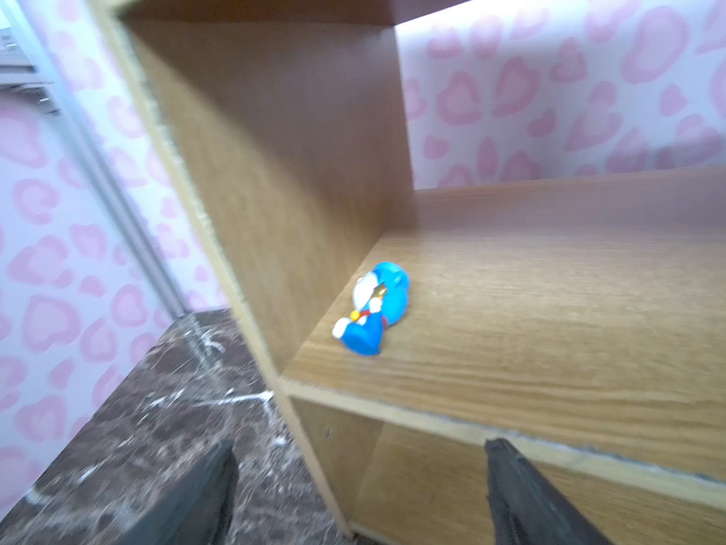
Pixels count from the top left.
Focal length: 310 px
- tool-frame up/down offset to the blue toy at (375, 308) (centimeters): 1.1 up
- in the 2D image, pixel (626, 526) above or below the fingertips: below
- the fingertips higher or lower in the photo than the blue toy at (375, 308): lower
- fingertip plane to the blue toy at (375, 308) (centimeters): 6.4
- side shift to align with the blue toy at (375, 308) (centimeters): 0.7 to the right
